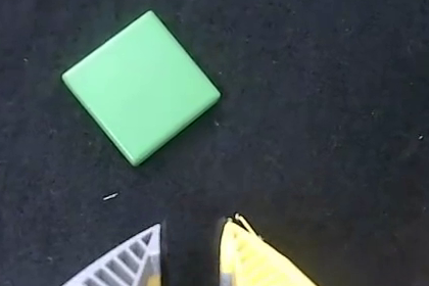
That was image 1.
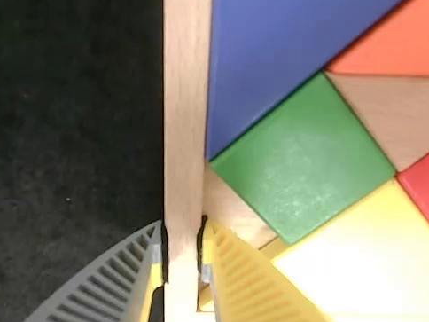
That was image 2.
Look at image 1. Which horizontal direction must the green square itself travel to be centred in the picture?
right
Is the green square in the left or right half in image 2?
right
